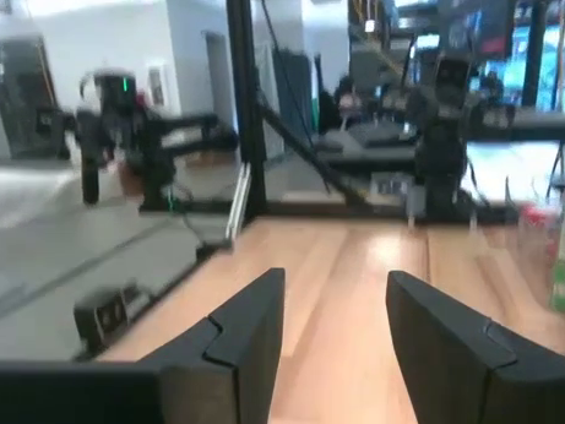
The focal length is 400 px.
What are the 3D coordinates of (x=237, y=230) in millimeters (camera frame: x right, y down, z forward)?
(-82, 35, 736)

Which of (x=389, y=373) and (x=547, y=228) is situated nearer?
(x=389, y=373)

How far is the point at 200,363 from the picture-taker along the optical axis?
0.193ft

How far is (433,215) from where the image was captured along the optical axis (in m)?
0.713

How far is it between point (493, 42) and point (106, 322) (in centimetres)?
108.7

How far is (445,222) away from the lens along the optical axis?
0.704 meters

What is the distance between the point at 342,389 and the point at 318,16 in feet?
15.185

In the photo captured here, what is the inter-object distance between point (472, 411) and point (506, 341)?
0.013m

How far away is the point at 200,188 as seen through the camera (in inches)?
36.98

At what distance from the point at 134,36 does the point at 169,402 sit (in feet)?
17.857

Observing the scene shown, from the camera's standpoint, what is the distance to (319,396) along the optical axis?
13.26 inches

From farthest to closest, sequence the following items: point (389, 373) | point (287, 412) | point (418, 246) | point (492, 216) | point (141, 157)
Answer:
point (141, 157)
point (492, 216)
point (418, 246)
point (389, 373)
point (287, 412)

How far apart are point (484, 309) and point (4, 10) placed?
18.977 feet

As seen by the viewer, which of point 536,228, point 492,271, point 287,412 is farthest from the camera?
point 492,271

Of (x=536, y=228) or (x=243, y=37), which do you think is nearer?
(x=536, y=228)

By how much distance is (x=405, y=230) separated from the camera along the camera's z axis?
0.695 m

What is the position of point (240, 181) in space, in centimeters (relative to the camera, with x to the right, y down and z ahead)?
(-7.9, -5.8, 77.7)

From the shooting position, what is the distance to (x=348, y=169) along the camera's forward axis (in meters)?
1.107

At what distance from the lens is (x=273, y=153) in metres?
0.856

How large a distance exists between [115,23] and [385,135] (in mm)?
4567

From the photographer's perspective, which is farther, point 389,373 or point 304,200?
point 304,200

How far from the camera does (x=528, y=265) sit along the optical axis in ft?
1.625

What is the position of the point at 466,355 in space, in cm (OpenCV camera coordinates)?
(3.0, 2.3, 6.2)
